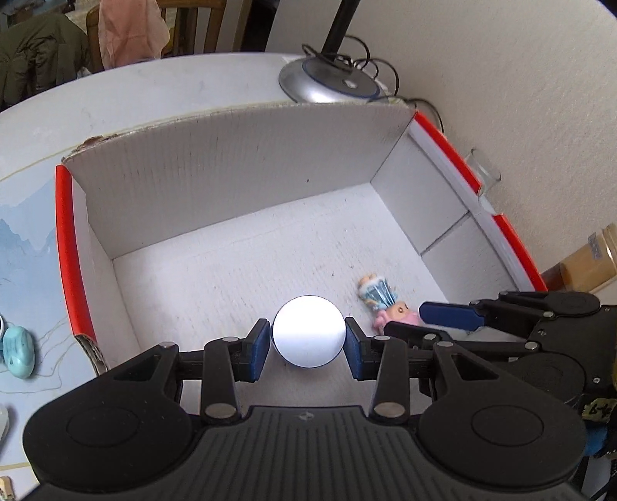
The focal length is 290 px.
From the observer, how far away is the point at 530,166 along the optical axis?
0.365 metres

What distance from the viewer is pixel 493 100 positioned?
0.372 metres

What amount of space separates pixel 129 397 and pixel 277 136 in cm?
17.7

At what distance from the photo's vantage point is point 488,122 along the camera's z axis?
0.399 meters

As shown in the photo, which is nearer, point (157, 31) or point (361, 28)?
point (361, 28)

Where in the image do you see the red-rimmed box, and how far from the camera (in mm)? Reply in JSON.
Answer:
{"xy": [231, 162], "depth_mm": 184}

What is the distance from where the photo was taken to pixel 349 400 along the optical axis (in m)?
0.199

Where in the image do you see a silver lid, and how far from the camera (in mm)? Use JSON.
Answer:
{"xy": [309, 332], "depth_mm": 136}

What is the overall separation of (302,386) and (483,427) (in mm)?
163

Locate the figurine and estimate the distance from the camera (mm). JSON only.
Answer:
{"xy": [380, 299], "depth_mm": 222}

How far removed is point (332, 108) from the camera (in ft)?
0.615

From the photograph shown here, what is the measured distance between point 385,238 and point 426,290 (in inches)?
2.65

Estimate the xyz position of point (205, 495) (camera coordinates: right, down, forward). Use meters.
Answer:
(-0.017, 0.041, 0.034)

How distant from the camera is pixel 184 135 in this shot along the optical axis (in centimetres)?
14.2

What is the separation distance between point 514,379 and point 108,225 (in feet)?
0.727

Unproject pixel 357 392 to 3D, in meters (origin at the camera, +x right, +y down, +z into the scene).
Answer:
(0.040, 0.104, 0.203)

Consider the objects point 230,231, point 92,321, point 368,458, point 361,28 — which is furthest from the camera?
point 361,28

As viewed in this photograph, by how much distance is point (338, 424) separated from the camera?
0.056m

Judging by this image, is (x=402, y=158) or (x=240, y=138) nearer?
(x=240, y=138)

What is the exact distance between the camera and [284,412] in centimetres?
6.0
